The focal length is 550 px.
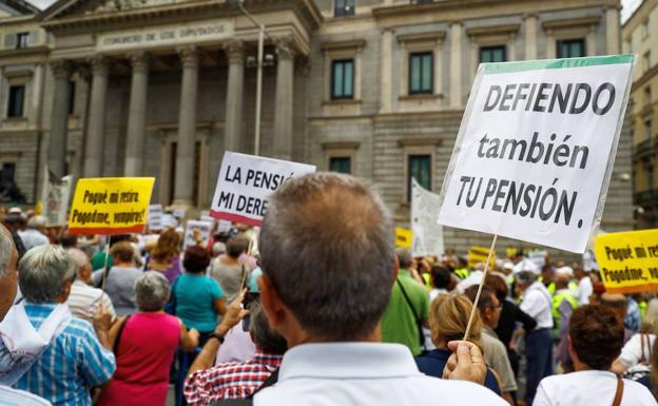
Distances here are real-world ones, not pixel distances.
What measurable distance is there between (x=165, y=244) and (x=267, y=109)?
22000 millimetres

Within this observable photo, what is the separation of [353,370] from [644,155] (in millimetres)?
45007

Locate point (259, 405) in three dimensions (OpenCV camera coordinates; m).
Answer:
(-0.14, 0.41, 1.11)

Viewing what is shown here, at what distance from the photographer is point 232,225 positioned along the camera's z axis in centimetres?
1638

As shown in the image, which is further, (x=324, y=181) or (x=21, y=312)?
(x=21, y=312)

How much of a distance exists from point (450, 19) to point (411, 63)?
2.60 m

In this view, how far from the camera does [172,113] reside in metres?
29.7

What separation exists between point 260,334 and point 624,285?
3.68m

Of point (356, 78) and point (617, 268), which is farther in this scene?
point (356, 78)

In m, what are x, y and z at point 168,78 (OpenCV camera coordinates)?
(-8.78, -6.79, 29.97)

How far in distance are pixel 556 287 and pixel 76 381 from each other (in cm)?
786

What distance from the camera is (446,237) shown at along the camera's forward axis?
23.9 m

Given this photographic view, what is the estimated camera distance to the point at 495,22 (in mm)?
24672

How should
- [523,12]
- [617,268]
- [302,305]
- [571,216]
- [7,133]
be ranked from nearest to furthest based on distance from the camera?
1. [302,305]
2. [571,216]
3. [617,268]
4. [523,12]
5. [7,133]

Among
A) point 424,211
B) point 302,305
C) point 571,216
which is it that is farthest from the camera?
point 424,211

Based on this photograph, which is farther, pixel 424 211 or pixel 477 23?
pixel 477 23

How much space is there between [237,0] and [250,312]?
18056 mm

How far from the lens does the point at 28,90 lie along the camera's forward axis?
1321 inches

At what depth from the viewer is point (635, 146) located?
136ft

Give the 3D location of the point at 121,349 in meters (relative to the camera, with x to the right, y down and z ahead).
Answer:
(-1.53, 1.08, 4.06)

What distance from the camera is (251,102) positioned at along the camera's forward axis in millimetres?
28016

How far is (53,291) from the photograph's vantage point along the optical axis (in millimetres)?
3133

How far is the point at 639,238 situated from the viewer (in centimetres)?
468
